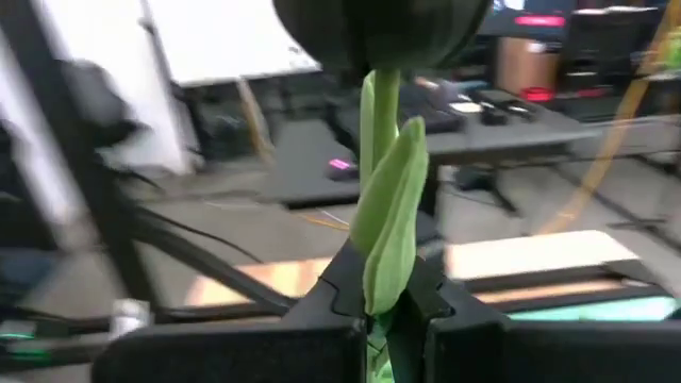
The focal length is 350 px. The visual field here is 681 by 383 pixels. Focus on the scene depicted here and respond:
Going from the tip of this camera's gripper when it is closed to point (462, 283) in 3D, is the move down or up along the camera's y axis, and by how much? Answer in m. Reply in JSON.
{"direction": "down", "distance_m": 0.130}

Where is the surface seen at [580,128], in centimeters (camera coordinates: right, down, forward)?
(54.6, -15.0, 80.8)

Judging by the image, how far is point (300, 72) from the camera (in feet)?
10.125

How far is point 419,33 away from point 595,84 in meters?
2.320

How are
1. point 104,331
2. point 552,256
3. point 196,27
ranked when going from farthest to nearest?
1. point 196,27
2. point 552,256
3. point 104,331

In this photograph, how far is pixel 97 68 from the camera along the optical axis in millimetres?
3050

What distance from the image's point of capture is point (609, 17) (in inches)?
67.50

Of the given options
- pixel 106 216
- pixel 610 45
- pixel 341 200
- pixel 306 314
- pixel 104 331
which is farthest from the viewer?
pixel 610 45

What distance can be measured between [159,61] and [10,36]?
3.152 metres

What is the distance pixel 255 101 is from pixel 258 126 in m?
0.223

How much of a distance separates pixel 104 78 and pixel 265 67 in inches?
58.57

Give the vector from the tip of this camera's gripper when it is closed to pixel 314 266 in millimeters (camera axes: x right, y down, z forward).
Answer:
(-74, 122, 546)

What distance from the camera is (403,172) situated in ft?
0.252

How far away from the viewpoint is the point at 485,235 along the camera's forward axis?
2.059 m

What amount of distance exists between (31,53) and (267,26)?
9.305 feet

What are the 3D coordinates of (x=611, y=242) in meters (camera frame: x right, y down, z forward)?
(0.476, 0.090, 0.621)

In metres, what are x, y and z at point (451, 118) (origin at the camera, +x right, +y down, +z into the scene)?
(0.253, -0.180, 0.848)

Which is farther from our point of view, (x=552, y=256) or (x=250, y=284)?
(x=552, y=256)

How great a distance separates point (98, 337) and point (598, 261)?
0.811 m

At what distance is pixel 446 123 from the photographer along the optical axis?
0.840 meters

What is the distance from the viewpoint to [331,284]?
72 mm

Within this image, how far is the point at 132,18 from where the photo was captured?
283.6cm

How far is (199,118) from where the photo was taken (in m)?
3.376

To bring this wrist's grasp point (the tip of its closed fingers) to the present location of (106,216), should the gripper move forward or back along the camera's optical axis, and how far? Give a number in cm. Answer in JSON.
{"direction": "forward", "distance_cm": 28.9}

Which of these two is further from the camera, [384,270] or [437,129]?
[437,129]

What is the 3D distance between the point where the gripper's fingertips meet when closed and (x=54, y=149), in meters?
0.405

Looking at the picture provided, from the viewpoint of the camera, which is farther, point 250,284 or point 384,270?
point 250,284
